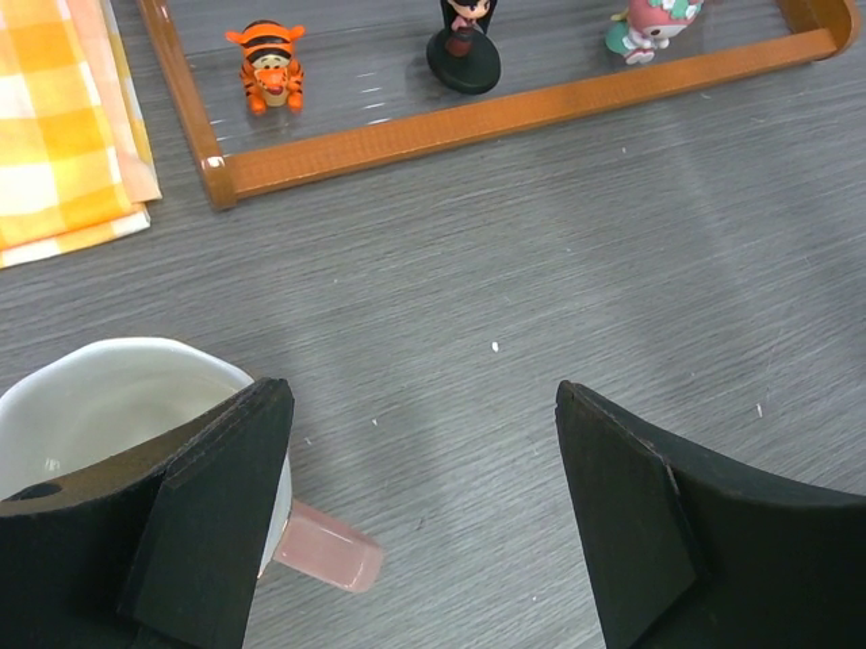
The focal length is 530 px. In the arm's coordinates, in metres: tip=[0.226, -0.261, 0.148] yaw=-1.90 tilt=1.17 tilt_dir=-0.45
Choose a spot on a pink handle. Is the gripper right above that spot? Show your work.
Pink handle: pixel (329, 548)
Spot straight below the gripper: (356, 431)
Gap right in the image ≈ -0.020 m
Gap up in the image ≈ -0.045 m
Image right, in the arm's axes = (cos(yaw), sin(yaw)) = (cos(-1.90), sin(-1.90)) = (-0.323, -0.946)
Image up, in the arm's axes = (-sin(yaw), cos(yaw)) = (0.946, -0.323)
Move = gap right × image right + gap up × image up = -0.020 × (-0.323, -0.946) + (-0.045) × (0.946, -0.323) = (-0.036, 0.033) m
Target = tip + move = (0.226, -0.261) + (-0.036, 0.033) = (0.190, -0.228) m
Length of the move = √((-0.036)² + 0.033²) = 0.049 m
Lined up (within 0.02 m)? 0.049 ≥ 0.02, so no
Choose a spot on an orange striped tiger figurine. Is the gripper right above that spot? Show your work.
Orange striped tiger figurine: pixel (268, 68)
Spot straight below the gripper: (356, 431)
Gap right in the image ≈ -0.054 m
Gap up in the image ≈ 0.156 m
Image right, in the arm's axes = (cos(yaw), sin(yaw)) = (cos(-1.90), sin(-1.90)) = (-0.323, -0.946)
Image up, in the arm's axes = (-sin(yaw), cos(yaw)) = (0.946, -0.323)
Move = gap right × image right + gap up × image up = -0.054 × (-0.323, -0.946) + 0.156 × (0.946, -0.323) = (0.165, 0.001) m
Target = tip + move = (0.226, -0.261) + (0.165, 0.001) = (0.391, -0.260) m
Length of the move = √(0.165² + 0.001²) = 0.165 m
Lined up (within 0.02 m)? 0.165 ≥ 0.02, so no
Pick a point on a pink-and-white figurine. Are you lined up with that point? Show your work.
Pink-and-white figurine: pixel (650, 25)
Spot straight below the gripper: (356, 431)
Gap right in the image ≈ 0.158 m
Gap up in the image ≈ 0.237 m
Image right, in the arm's axes = (cos(yaw), sin(yaw)) = (cos(-1.90), sin(-1.90)) = (-0.323, -0.946)
Image up, in the arm's axes = (-sin(yaw), cos(yaw)) = (0.946, -0.323)
Move = gap right × image right + gap up × image up = 0.158 × (-0.323, -0.946) + 0.237 × (0.946, -0.323) = (0.173, -0.226) m
Target = tip + move = (0.226, -0.261) + (0.173, -0.226) = (0.399, -0.487) m
Length of the move = √(0.173² + (-0.226)²) = 0.285 m
Lined up (within 0.02 m)? 0.285 ≥ 0.02, so no
